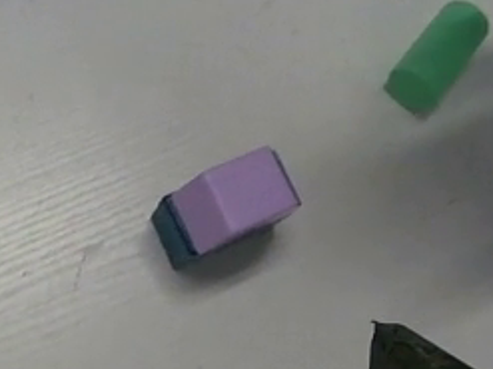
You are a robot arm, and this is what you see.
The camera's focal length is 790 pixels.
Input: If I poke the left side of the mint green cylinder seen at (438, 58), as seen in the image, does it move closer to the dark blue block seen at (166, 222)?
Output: no
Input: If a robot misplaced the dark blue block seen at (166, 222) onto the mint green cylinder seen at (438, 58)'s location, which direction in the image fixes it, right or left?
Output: left
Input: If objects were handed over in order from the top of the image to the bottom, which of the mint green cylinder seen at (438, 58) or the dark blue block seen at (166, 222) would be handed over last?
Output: the dark blue block
